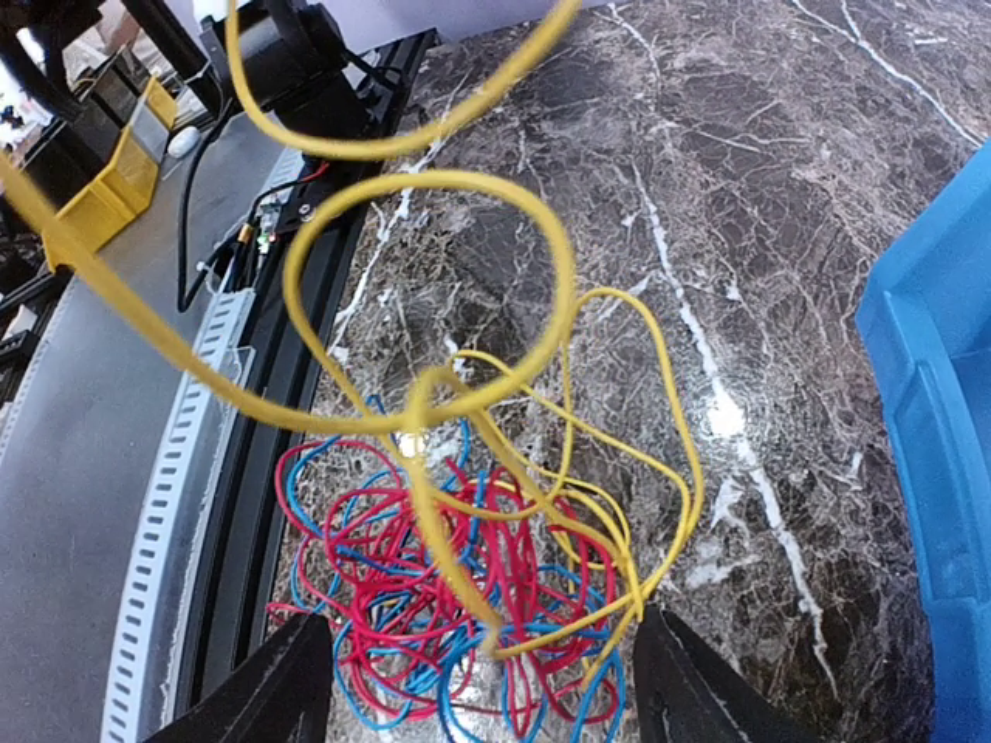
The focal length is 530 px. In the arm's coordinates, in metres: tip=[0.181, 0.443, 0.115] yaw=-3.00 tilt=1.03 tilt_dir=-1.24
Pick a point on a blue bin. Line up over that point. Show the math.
Blue bin: at (923, 318)
Spot straight below the gripper: (565, 651)
Error right in the image ~ 0.136 m
Error up in the image ~ 0.076 m
Image right, in the arm's axes = (cos(yaw), sin(yaw)) = (cos(-3.00), sin(-3.00)) = (-0.990, -0.141)
Image up, in the arm's axes = (-sin(yaw), cos(yaw)) = (0.141, -0.990)
Move = error right * image right + error up * image up = 0.136 * (-0.990, -0.141) + 0.076 * (0.141, -0.990) = (-0.124, -0.094) m
Goal = tip + move = (0.181, 0.443) + (-0.124, -0.094) = (0.057, 0.349) m
Length of the move = sqrt((-0.124)**2 + (-0.094)**2) = 0.156 m
Lined up before the move (within 0.02 m)? 0.156 >= 0.02, so no
